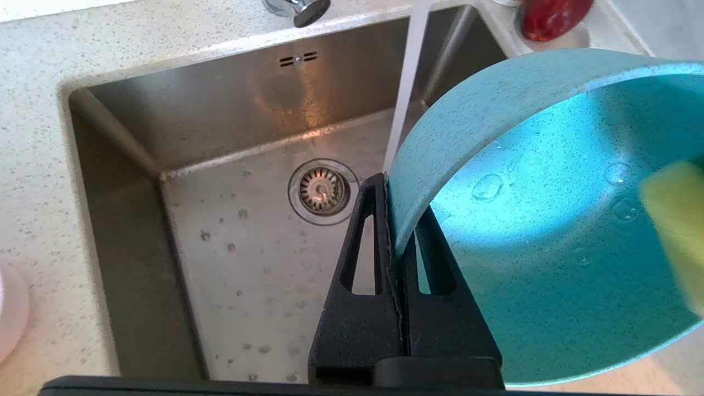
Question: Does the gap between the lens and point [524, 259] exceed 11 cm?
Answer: Yes

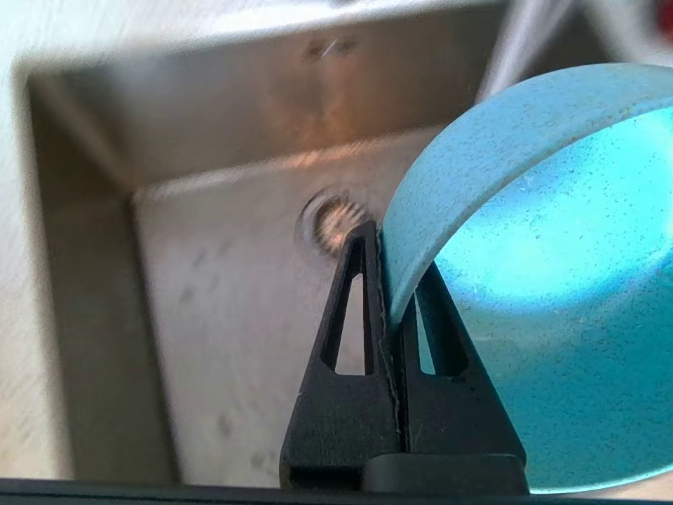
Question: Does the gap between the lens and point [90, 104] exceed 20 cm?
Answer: Yes

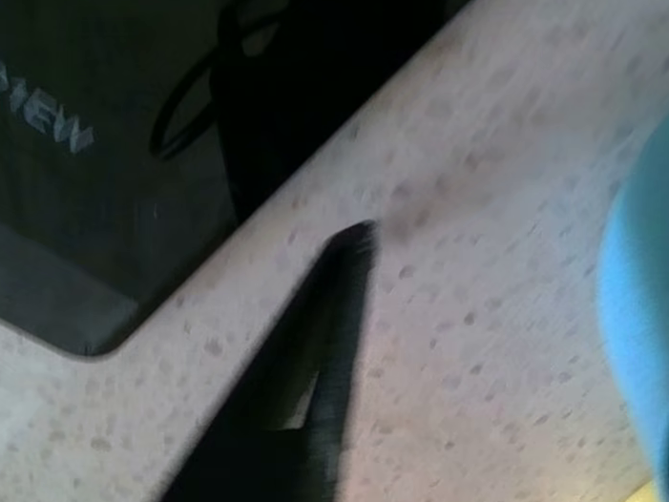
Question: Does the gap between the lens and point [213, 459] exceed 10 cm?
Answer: No

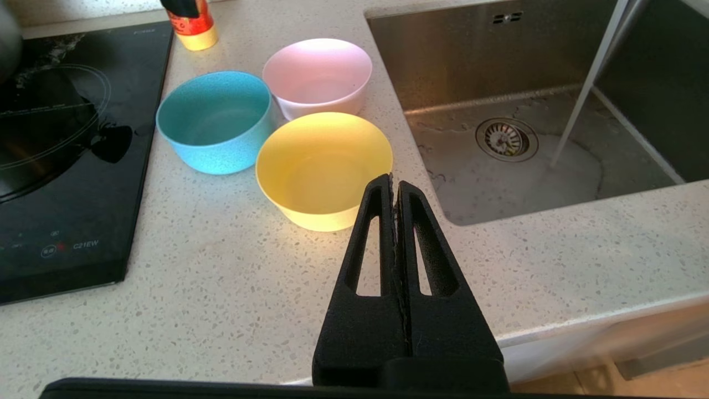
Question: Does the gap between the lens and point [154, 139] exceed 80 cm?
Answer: No

